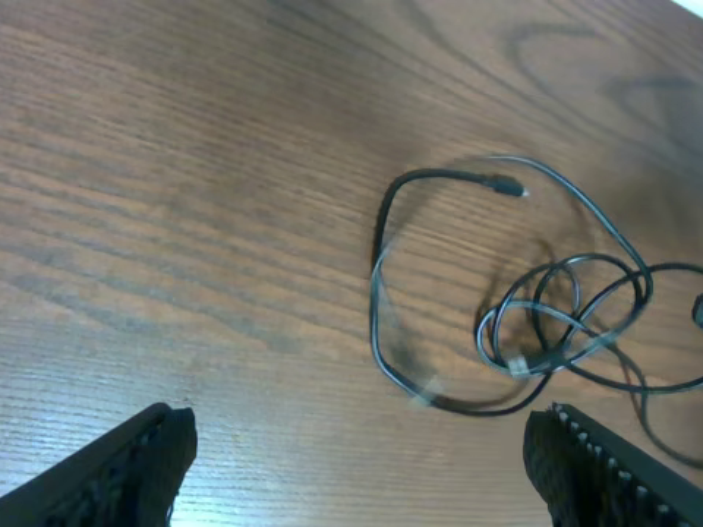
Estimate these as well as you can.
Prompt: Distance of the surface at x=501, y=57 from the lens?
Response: About 34.5 centimetres

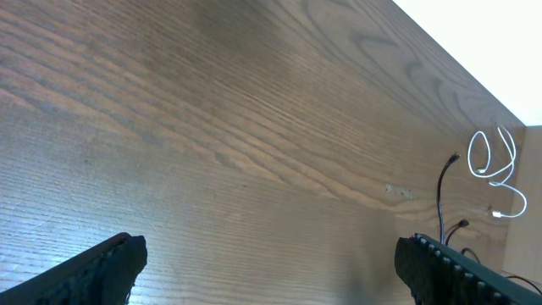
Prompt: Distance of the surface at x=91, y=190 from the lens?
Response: About 25.9 centimetres

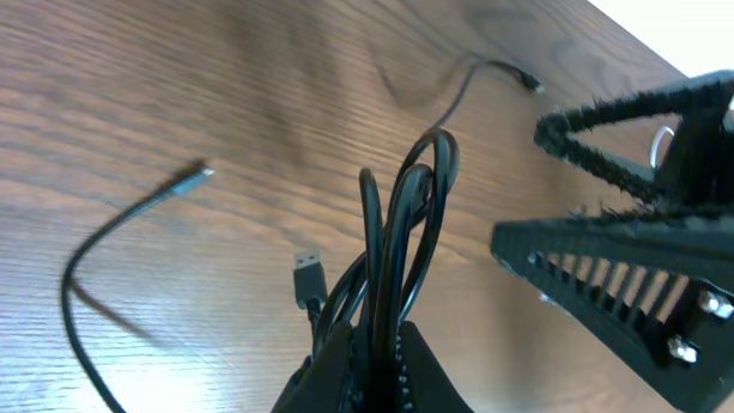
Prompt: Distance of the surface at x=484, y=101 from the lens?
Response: About 40.0 centimetres

